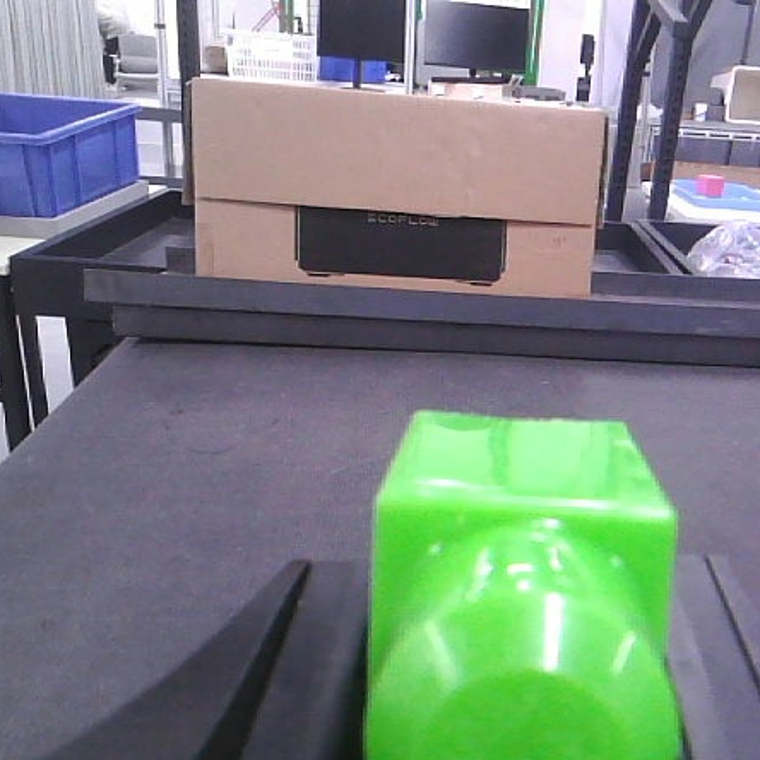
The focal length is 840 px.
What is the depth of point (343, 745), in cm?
8.3
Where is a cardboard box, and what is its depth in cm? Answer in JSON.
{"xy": [334, 187], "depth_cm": 94.2}
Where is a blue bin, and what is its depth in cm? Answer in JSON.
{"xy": [41, 154], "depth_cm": 144.2}
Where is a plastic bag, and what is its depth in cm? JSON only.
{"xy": [735, 249], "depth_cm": 175.8}
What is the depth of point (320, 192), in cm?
94.2
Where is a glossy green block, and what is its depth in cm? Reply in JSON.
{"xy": [521, 700], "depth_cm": 7.5}
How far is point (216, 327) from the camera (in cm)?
96.8
